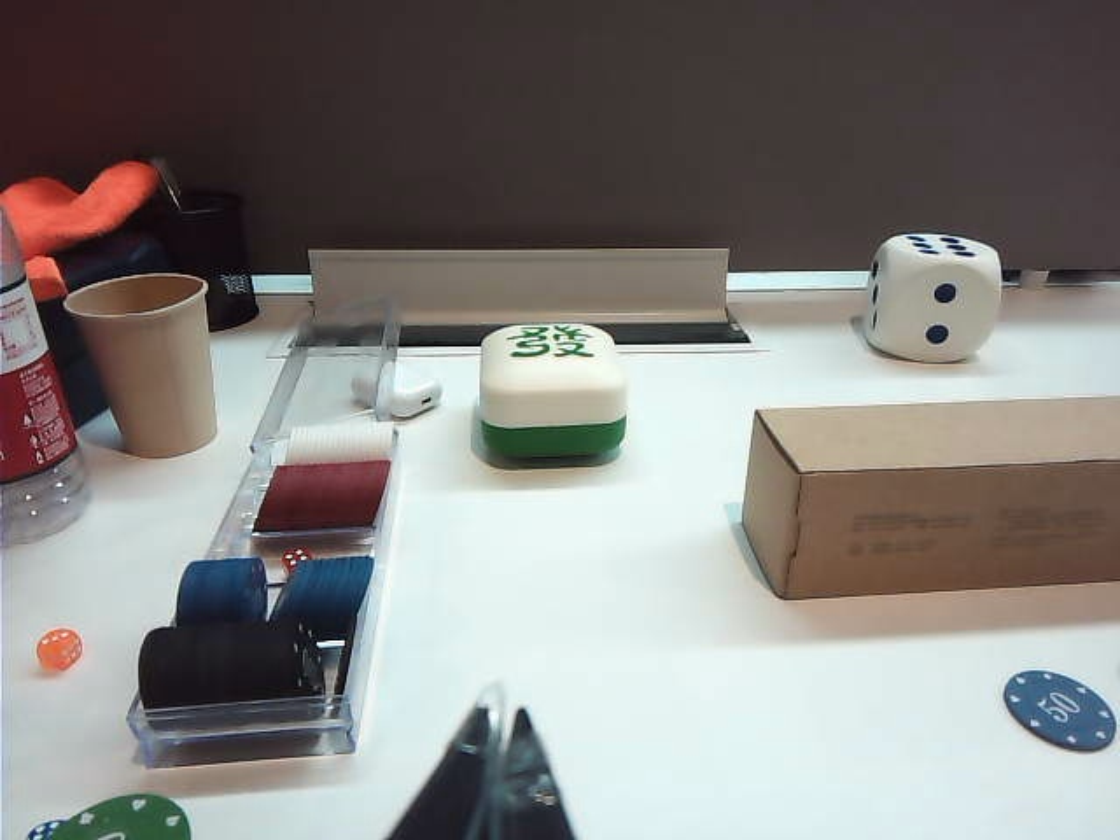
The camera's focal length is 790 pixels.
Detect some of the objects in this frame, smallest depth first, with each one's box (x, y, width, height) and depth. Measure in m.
- blue poker chip: [1003, 670, 113, 81]; 0.306 m
- orange die: [37, 628, 45, 42]; 0.319 m
- brown cardboard box: [742, 397, 378, 201]; 0.350 m
- plastic bottle: [0, 208, 89, 338]; 0.391 m
- brown paper cup: [63, 273, 154, 184]; 0.435 m
- clear plastic chip tray: [128, 301, 269, 465]; 0.558 m
- large white die: [863, 233, 138, 129]; 0.591 m
- black mesh pen holder: [154, 191, 105, 140]; 0.630 m

